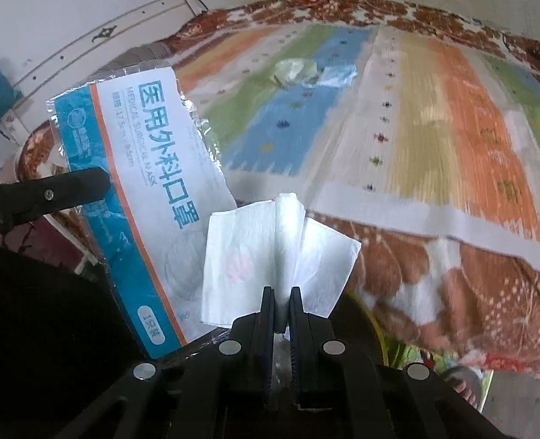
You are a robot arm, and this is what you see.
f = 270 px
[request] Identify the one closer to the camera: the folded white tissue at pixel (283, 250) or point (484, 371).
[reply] folded white tissue at pixel (283, 250)
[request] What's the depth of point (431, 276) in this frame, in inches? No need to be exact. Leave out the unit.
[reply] 9
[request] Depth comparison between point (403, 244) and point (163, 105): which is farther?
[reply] point (403, 244)
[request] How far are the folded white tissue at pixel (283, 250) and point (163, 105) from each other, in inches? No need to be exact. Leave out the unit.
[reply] 4
